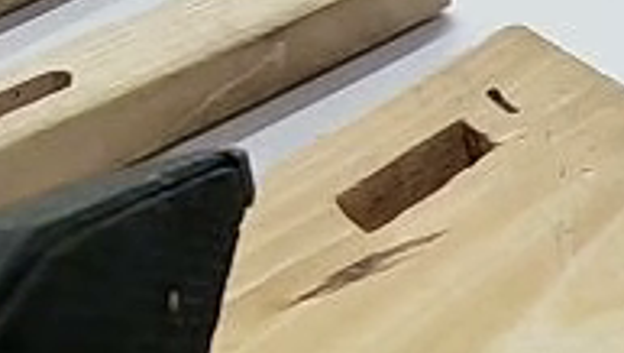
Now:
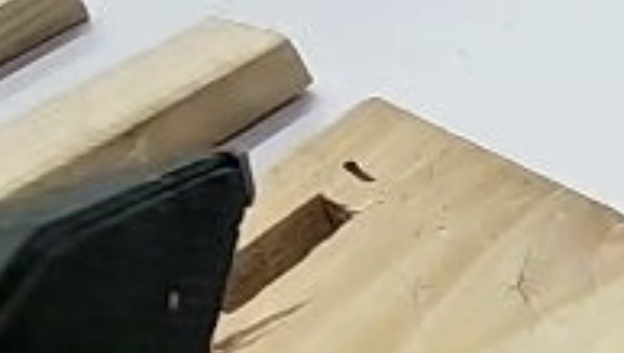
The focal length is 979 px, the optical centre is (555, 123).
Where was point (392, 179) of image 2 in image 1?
[536, 113]
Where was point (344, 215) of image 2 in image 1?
[485, 145]
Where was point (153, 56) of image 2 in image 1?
out of view
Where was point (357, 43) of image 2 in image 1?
out of view
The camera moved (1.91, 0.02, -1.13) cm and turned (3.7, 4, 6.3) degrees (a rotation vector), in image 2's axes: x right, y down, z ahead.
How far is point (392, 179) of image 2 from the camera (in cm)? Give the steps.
In image 1: (536, 113)
Lens distortion: small
Without the rotation = (536, 113) rotated by (-3.7, -4, -6.3) degrees = (470, 182)
Disparity in x = 470 - 392 = 78 px
Pixels from centre = 470 - 555 = -85 px
Depth = (focal length · move right - pixels from centre · move ahead) / disparity = (979 · 1.91 - (-85) · (-1.13)) / 78 = (1869.89 - 96.05) / 78 = 1773.84 / 78 = 22.7 cm
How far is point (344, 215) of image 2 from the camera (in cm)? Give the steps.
In image 1: (485, 145)
Lens distortion: small
Without the rotation = (485, 145) rotated by (-3.7, -4, -6.3) degrees = (422, 220)
Disparity in x = 422 - 344 = 78 px
Pixels from centre = 422 - 555 = -133 px
Depth = (focal length · move right - pixels from centre · move ahead) / disparity = (979 · 1.91 - (-133) · (-1.13)) / 78 = (1869.89 - 150.29) / 78 = 1719.6 / 78 = 22.0 cm
